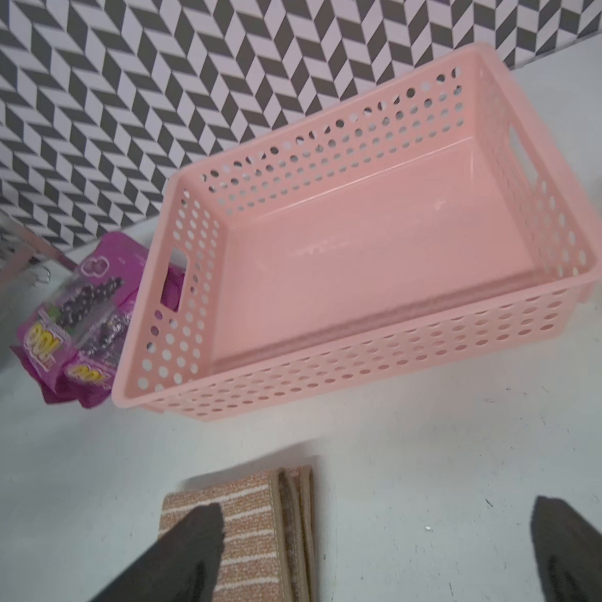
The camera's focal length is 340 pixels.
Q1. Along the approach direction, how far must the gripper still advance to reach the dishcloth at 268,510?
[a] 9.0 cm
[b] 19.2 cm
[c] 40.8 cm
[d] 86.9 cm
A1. a

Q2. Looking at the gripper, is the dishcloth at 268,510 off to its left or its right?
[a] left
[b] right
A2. a

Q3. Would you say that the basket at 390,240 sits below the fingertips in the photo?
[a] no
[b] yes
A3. a

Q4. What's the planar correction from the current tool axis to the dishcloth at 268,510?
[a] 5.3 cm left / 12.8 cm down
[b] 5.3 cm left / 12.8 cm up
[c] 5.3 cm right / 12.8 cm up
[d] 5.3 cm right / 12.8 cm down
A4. a

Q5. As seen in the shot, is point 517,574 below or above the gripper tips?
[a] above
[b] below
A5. b

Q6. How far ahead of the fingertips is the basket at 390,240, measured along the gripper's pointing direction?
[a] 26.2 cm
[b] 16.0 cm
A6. a

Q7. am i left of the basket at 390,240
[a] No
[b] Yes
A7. b

